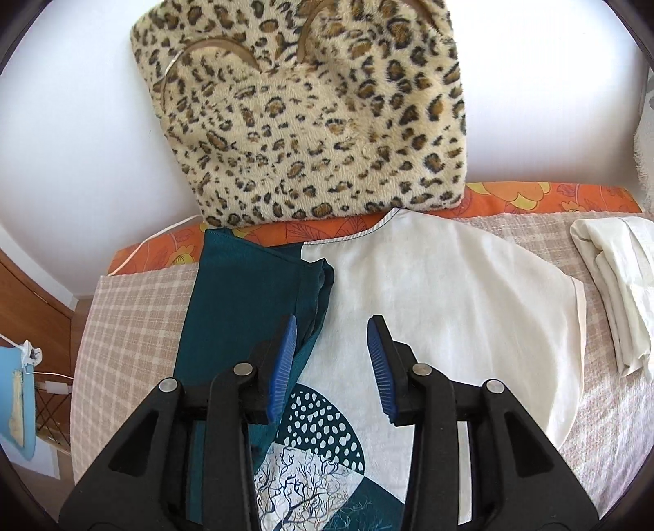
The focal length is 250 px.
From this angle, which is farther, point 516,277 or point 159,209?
point 159,209

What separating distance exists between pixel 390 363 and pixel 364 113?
0.761ft

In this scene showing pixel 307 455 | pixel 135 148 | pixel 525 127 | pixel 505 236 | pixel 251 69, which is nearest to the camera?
pixel 307 455

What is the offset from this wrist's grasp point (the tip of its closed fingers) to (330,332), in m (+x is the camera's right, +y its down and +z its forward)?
(0.001, 0.032, 0.094)

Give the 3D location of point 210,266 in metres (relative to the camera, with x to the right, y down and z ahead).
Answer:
(-0.149, 0.012, 0.295)

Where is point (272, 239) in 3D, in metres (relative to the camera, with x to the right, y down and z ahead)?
(-0.071, -0.023, 0.319)

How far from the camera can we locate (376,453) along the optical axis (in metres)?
0.151

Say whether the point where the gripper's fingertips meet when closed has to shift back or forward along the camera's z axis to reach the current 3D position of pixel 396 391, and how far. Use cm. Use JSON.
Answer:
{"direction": "back", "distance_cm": 5.8}

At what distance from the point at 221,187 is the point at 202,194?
0.036m

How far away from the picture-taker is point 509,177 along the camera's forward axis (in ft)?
1.063

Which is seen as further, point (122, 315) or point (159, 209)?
point (159, 209)

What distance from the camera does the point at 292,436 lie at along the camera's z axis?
0.173 meters

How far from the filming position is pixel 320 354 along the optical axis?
0.699 ft

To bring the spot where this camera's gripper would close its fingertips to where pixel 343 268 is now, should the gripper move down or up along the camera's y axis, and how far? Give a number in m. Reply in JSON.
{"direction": "up", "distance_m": 0.025}

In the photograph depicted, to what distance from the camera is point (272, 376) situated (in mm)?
74

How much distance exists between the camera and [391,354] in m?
0.088

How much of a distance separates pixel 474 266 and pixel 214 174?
32.4 cm

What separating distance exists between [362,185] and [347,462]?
0.892 feet

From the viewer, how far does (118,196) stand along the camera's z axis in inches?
15.25

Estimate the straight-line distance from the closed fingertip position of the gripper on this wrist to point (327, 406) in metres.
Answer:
0.104

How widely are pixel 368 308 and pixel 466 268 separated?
0.352 ft

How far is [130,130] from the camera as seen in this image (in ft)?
0.910

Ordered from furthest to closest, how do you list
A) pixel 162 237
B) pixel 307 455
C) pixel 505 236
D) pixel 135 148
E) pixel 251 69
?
pixel 162 237 → pixel 135 148 → pixel 505 236 → pixel 251 69 → pixel 307 455

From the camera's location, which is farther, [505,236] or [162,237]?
[162,237]

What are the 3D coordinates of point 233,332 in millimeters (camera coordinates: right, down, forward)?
(-99, 79, 242)

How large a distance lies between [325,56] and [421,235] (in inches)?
8.13

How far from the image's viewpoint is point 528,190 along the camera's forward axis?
27.0 cm
